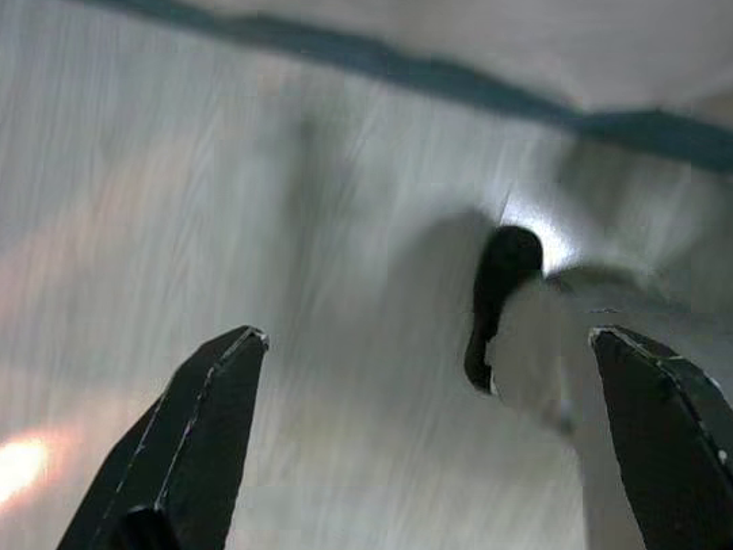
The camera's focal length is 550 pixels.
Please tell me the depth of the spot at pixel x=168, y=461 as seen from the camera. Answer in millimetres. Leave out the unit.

73

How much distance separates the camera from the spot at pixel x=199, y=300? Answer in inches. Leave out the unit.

26.9

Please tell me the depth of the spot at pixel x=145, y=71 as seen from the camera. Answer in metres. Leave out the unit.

0.661

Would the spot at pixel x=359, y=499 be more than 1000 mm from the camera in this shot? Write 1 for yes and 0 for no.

0

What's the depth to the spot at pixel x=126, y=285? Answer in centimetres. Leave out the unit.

69.9

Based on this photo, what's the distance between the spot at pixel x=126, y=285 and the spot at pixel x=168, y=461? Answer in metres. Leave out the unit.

0.683

